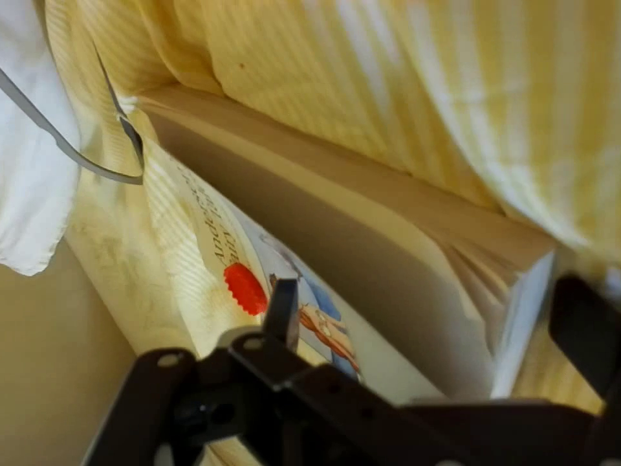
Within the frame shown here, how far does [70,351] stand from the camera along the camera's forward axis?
5.192 feet

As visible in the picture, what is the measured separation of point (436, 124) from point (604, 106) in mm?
43

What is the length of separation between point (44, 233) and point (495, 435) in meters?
0.56

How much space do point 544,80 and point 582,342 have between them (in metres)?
0.07

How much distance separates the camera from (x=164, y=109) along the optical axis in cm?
21.5

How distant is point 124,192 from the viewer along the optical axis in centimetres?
55.6

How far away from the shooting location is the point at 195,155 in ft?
0.69

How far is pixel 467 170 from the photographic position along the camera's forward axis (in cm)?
12.2

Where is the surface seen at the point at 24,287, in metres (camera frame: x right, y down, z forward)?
(-0.847, 0.163, 1.467)

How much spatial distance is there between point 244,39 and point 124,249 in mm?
717

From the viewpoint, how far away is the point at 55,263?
1500mm

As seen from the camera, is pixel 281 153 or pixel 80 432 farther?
pixel 80 432

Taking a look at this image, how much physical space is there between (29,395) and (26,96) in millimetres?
1445

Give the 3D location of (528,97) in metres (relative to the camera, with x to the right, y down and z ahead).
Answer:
(0.041, -0.025, 0.086)

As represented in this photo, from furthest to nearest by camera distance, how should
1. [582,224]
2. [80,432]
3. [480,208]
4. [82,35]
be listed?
[80,432], [82,35], [480,208], [582,224]

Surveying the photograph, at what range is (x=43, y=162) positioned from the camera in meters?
0.48

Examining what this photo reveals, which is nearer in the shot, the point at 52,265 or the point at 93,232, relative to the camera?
the point at 93,232

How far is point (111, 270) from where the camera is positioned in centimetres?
109.5

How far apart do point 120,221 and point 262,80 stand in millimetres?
576

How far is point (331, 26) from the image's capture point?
4.77 inches

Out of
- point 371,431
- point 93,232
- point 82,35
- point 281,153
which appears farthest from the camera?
point 93,232

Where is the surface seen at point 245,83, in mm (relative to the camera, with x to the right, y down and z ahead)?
(-24, -57, 182)
